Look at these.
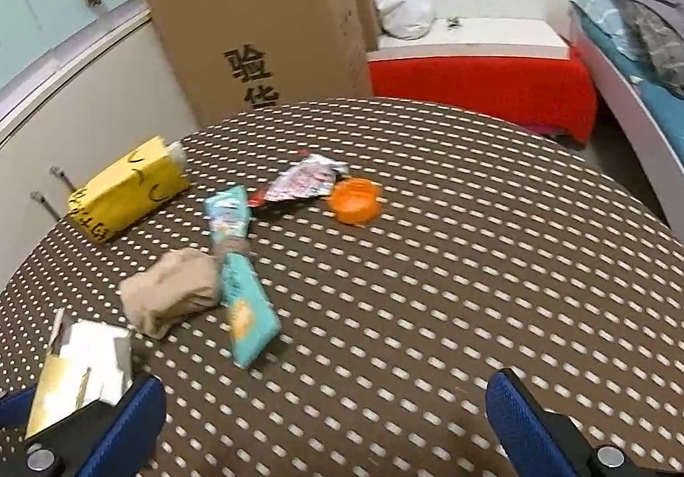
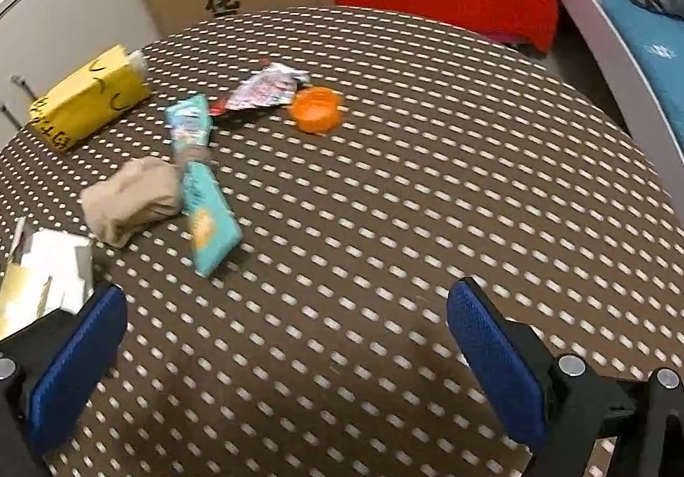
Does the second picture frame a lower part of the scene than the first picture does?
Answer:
yes
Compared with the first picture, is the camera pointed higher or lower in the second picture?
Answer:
lower
